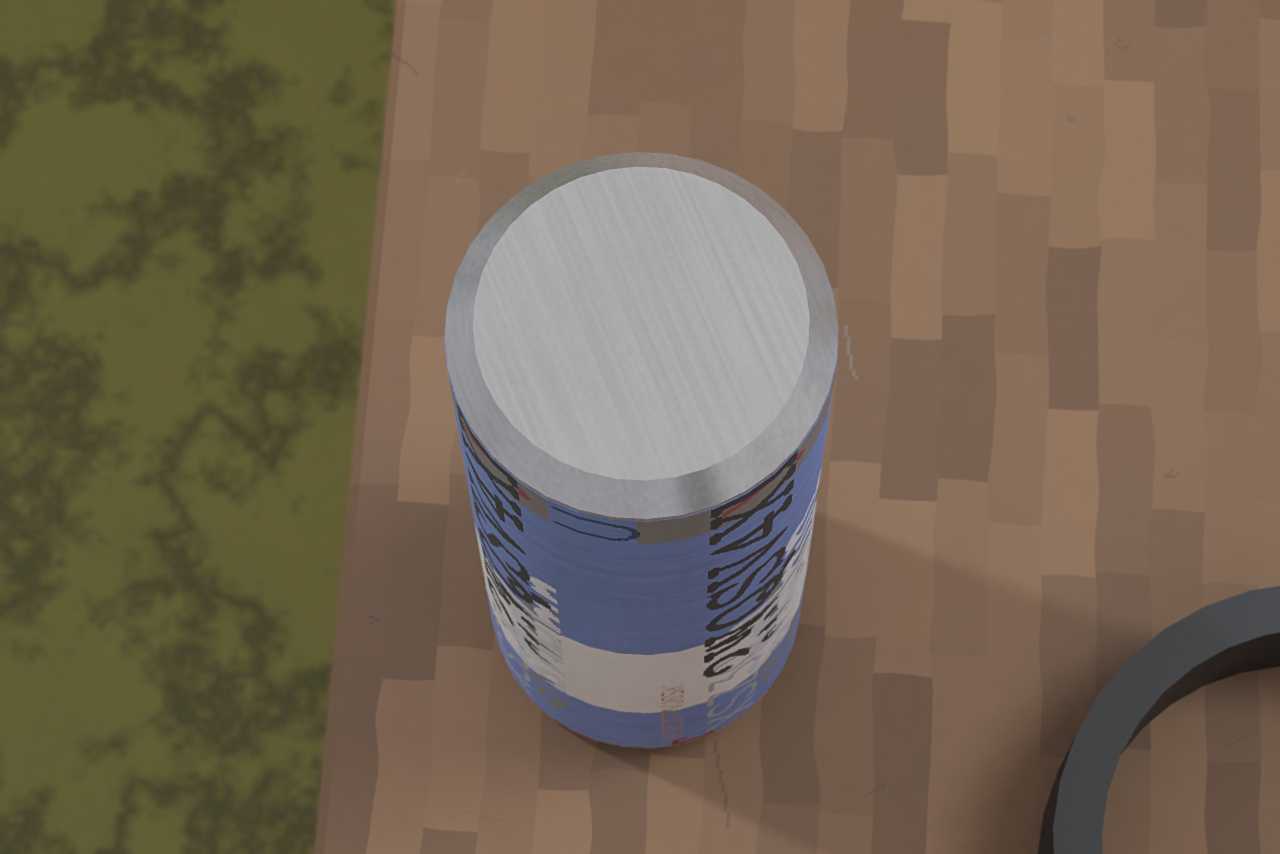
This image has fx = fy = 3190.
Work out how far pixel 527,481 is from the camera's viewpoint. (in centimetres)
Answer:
42.3 cm
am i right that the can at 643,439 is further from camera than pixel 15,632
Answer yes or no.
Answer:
No
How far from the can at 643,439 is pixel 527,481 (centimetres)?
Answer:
1.6 cm
